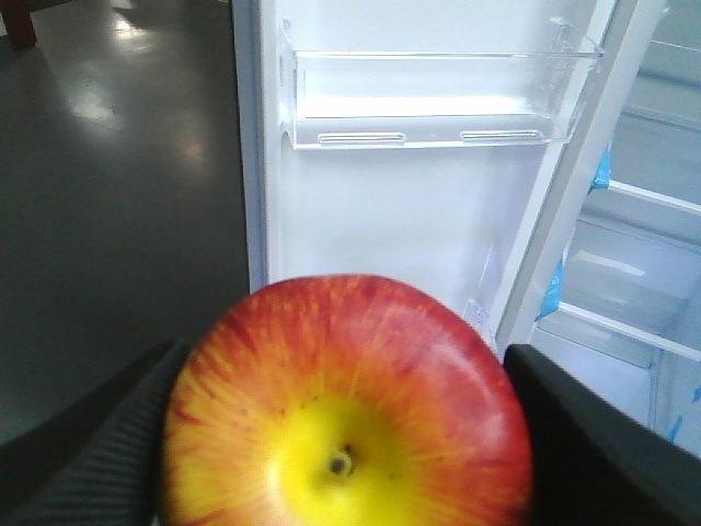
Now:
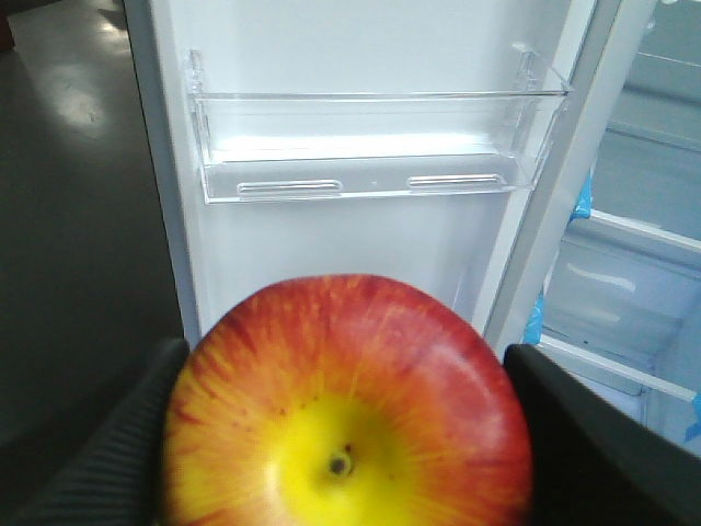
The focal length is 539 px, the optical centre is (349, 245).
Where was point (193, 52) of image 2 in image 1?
[285, 21]
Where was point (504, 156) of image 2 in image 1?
[541, 116]
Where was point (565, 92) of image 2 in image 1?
[599, 54]
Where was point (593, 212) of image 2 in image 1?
[611, 182]
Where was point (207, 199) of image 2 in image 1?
[295, 146]
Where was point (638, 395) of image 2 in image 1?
[648, 367]
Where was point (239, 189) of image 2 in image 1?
[319, 138]
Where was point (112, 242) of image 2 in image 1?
[139, 228]
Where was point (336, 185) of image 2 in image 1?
[401, 137]
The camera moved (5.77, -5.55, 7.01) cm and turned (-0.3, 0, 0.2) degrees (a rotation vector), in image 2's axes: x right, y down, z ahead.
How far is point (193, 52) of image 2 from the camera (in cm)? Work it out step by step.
In image 1: (285, 21)
Lens distortion: small
Without the rotation = (285, 21) rotated by (0.3, 0, -0.2) degrees = (284, 18)
Shift in x = 284 - 193 = 91 px
Pixels from centre = 284 - 349 = -65 px
Depth = (focal length * move right - pixels from centre * move ahead) / shift = (539 * 5.77 - (-65) * 7.01) / 91 = (3110.03 - (-455.65)) / 91 = 3565.68 / 91 = 39.2 cm
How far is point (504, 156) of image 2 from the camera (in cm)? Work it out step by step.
In image 1: (541, 116)
Lens distortion: small
Without the rotation = (541, 116) rotated by (0.3, 0, -0.2) degrees = (541, 112)
Shift in y = 112 - 156 = -44 px
Pixels from centre = 112 - 245 = -133 px
Depth = (focal length * move down - pixels from centre * move ahead) / shift = (539 * (-5.55) - (-133) * 7.01) / (-44) = (-2991.45 - (-932.33)) / (-44) = -2059.12 / (-44) = 46.8 cm
